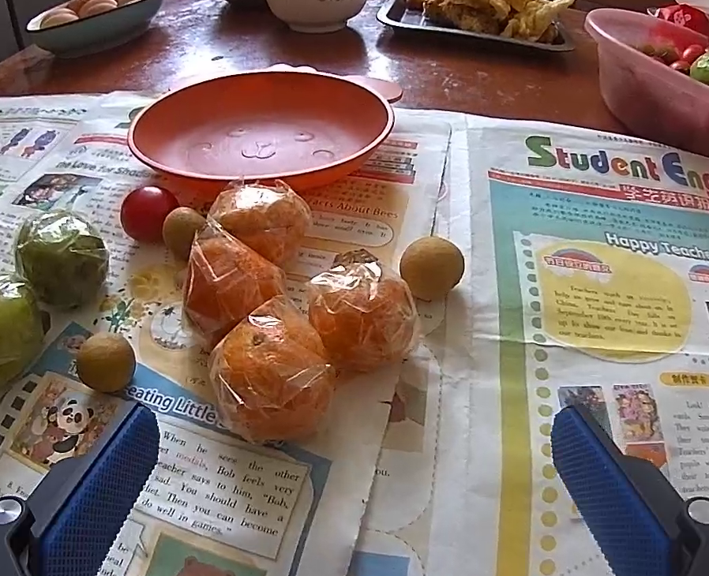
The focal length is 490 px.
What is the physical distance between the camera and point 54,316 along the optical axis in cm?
19.3

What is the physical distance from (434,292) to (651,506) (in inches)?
5.23

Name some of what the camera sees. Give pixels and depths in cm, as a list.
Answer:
- red tomato (148, 213): 21.3 cm
- empty orange plate (260, 136): 28.7 cm
- egg bowl (99, 23): 40.6 cm

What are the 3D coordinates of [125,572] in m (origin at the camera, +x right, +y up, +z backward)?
(-0.072, -0.090, -0.122)

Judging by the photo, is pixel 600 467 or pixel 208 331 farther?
pixel 208 331

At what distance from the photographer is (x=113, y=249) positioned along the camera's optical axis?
22.4 cm

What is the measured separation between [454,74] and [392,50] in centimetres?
7.1

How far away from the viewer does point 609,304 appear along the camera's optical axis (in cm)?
19.9

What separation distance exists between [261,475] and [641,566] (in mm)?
119

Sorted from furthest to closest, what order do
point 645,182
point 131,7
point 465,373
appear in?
point 131,7
point 645,182
point 465,373

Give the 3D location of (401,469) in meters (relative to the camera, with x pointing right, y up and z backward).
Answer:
(0.015, -0.060, -0.152)

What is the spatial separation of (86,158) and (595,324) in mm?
313

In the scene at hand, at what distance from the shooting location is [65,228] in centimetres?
18.1

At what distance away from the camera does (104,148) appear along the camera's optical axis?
284 millimetres

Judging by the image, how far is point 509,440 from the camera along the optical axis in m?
0.16

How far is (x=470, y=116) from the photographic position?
0.31 metres

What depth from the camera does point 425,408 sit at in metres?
0.17
